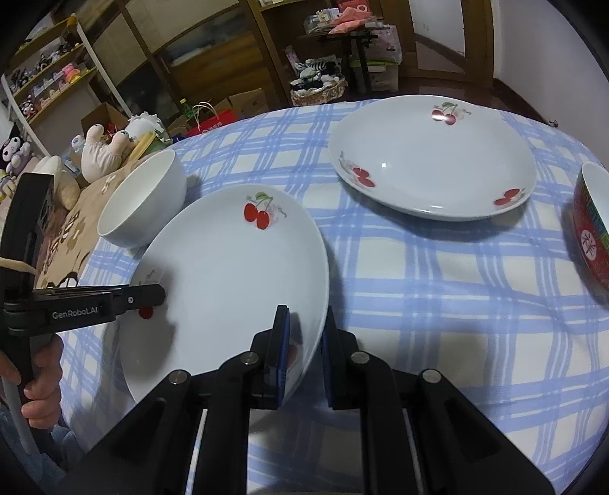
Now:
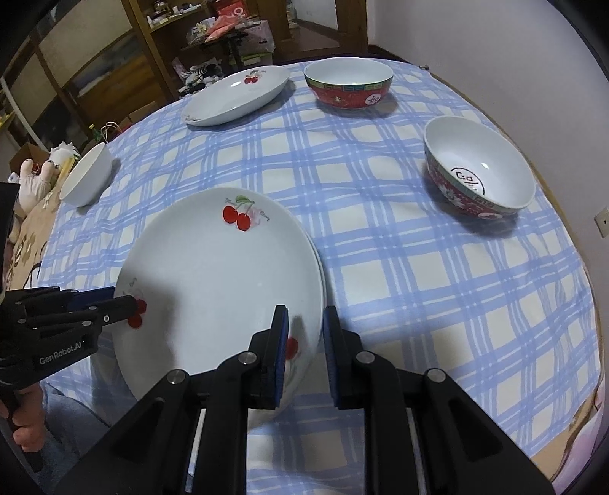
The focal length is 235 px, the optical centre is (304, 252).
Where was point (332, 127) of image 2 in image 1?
[586, 325]
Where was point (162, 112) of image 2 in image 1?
[280, 118]
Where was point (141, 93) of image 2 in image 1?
[245, 76]
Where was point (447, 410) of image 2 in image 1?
on the gripper
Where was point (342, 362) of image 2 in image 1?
on the gripper
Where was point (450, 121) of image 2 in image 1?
out of view
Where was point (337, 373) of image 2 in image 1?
on the gripper
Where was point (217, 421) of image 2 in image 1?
on the gripper
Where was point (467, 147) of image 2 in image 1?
out of view
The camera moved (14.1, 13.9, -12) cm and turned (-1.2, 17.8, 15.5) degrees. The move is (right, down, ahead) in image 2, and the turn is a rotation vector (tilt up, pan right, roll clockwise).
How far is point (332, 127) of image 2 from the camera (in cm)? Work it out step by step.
Same point in image 1: (586, 325)
Lens distortion: too large to triangulate
Estimated depth ≈ 23.7 cm
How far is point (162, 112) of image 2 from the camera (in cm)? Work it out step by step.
Same point in image 1: (280, 118)
Lens distortion: too large to triangulate
Estimated depth ≈ 36.7 cm
